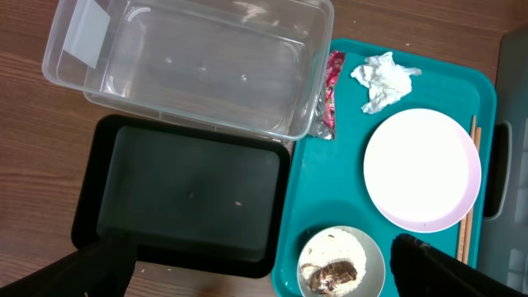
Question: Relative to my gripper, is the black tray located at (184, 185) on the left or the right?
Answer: Relative to the end effector, the black tray located at (184, 185) falls on the left.

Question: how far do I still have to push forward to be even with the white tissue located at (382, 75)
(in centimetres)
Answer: Measured along the approach axis, the fingertips are short of the white tissue located at (382, 75) by 34.0 centimetres.

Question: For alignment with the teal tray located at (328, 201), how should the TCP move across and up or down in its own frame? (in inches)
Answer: The alignment correction needed for the teal tray located at (328, 201) in the end effector's frame is 3.9 inches to the right and 7.1 inches down.

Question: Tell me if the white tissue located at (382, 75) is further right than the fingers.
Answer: Yep

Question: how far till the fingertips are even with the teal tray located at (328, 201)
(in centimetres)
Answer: The approach-axis offset between the TCP and the teal tray located at (328, 201) is 26.3 centimetres.

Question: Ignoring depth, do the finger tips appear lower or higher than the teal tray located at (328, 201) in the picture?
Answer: The finger tips are lower in the picture.

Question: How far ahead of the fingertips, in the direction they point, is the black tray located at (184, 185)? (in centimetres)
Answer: The gripper's remaining advance to be level with the black tray located at (184, 185) is 26.2 centimetres.

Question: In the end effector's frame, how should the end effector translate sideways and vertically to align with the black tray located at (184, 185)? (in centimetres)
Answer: In the end effector's frame, pointing the fingers straight at the black tray located at (184, 185) calls for a shift of 11.9 centimetres to the left and 15.0 centimetres down.

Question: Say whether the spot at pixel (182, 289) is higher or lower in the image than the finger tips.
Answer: The spot at pixel (182, 289) is lower in the image.

